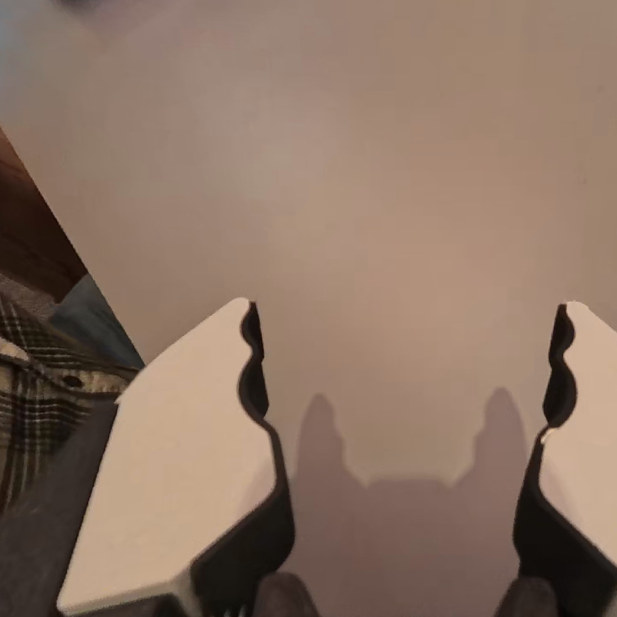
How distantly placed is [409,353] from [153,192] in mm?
239

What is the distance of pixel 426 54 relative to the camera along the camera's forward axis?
13.81 inches

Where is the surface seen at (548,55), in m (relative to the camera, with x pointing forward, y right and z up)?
(0.308, 0.166, 0.173)

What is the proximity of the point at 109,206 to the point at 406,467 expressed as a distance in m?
0.30

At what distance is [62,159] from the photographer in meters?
0.45

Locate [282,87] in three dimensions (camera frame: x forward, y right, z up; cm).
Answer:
(39.3, -1.3, 17.0)

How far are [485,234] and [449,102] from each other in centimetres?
11.2

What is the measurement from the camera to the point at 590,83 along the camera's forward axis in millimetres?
286

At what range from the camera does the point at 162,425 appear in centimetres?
8.9

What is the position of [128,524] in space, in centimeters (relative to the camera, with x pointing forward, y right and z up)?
(7.2, -2.4, -3.1)

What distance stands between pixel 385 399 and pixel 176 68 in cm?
35.3

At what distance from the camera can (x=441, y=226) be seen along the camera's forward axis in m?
0.28

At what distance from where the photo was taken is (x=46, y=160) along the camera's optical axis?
0.46 meters

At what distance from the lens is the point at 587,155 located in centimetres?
26.5

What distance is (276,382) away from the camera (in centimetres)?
28.3

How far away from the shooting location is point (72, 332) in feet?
1.87
